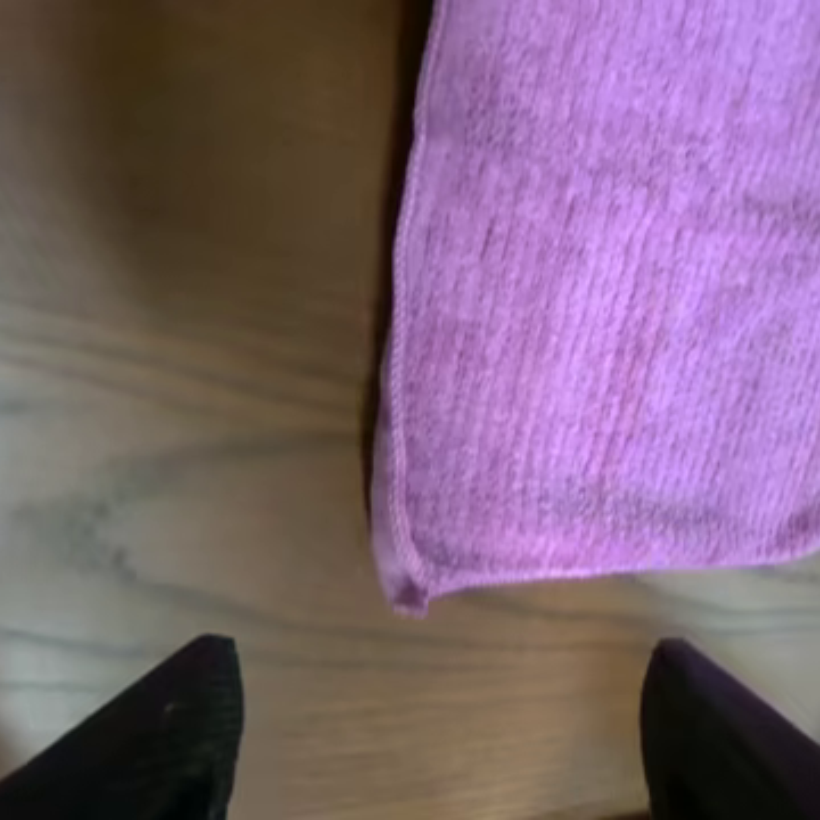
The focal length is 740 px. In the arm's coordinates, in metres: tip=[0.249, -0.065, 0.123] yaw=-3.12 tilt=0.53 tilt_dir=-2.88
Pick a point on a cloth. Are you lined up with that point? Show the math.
Cloth: pixel (698, 167)
Spot straight below the gripper: (191, 391)
Error right in the image: about 0.181 m
Error up in the image: about 0.061 m
Image right, in the arm's axes = (cos(yaw), sin(yaw)) = (cos(-3.12), sin(-3.12)) = (-1.000, -0.022)
Image up, in the arm's axes = (-sin(yaw), cos(yaw)) = (0.022, -1.000)
Move = error right * image right + error up * image up = 0.181 * (-1.000, -0.022) + 0.061 * (0.022, -1.000) = (-0.180, -0.065) m
Goal = tip + move = (0.249, -0.065) + (-0.180, -0.065) = (0.069, -0.130) m
Length of the move = sqrt((-0.180)^2 + (-0.065)^2) = 0.191 m
Lined up (within 0.02 m)? 0.191 >= 0.02, so no
